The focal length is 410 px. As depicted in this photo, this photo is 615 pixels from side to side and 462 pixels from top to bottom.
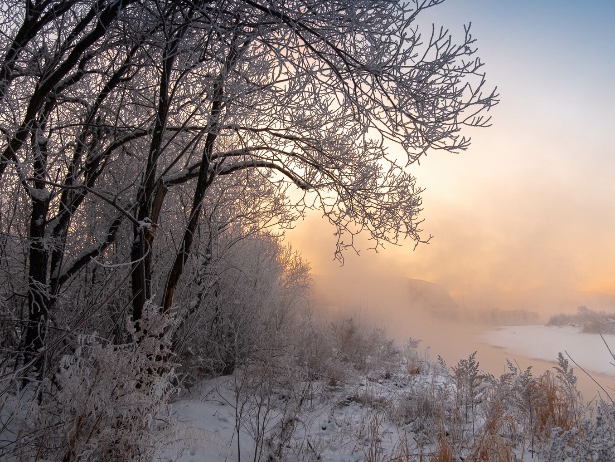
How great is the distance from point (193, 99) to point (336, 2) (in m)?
1.82

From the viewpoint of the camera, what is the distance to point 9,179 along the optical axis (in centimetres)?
311

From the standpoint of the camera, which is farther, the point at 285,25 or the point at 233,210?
the point at 233,210

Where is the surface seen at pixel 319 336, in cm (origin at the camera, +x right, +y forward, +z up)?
(21, 782, -201)

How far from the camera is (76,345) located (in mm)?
3452

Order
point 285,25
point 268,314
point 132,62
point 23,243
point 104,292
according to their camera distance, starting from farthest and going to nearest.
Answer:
point 268,314
point 104,292
point 132,62
point 23,243
point 285,25

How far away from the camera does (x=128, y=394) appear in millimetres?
2226

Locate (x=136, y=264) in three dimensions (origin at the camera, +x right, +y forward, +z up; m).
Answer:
(-1.43, 3.32, -0.28)

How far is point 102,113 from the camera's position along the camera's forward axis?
4476 mm

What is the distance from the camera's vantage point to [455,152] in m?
2.93

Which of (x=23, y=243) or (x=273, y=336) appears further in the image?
(x=273, y=336)

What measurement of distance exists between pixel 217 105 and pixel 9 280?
2452 millimetres

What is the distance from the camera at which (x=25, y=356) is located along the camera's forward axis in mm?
3528

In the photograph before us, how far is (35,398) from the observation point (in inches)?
104

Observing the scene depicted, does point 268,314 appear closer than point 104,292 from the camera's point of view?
No

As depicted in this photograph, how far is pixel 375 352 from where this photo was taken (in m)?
9.37

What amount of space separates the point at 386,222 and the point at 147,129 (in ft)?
8.35

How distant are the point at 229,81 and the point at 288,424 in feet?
9.54

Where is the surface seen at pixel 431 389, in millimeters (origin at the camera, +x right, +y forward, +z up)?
(1387, 4681, -1787)

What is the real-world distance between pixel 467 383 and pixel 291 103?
2.77 meters

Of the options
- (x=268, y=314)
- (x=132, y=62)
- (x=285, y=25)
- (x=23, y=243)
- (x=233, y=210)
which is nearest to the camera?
(x=285, y=25)

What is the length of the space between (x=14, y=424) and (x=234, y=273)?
4022 millimetres

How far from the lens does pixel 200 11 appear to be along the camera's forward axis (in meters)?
2.65
